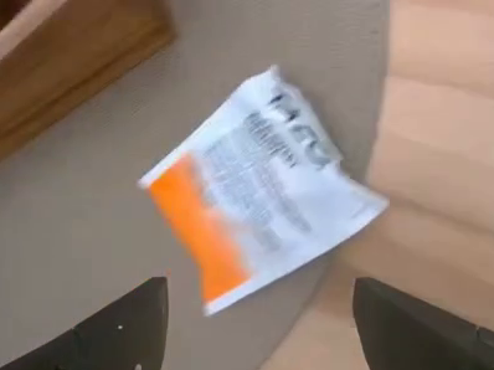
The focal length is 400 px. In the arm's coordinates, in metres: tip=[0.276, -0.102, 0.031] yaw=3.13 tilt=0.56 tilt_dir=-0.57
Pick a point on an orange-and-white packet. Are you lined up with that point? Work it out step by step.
Orange-and-white packet: at (260, 200)
Spot straight below the gripper: (308, 271)
Gap right in the picture ≈ -0.017 m
Gap up in the picture ≈ 0.025 m
Picture right, in the arm's axes = (cos(yaw), sin(yaw)) = (cos(3.13), sin(3.13)) = (-1.000, 0.012)
Picture up, in the arm's axes = (-sin(yaw), cos(yaw)) = (-0.012, -1.000)
Move = gap right × picture right + gap up × picture up = -0.017 × (-1.000, 0.012) + 0.025 × (-0.012, -1.000) = (0.017, -0.025) m
New position = tip + move = (0.276, -0.102) + (0.017, -0.025) = (0.293, -0.127) m
Length of the move = √(0.017² + (-0.025)²) = 0.030 m
Lined up (within 0.02 m)? 0.030 ≥ 0.02, so no
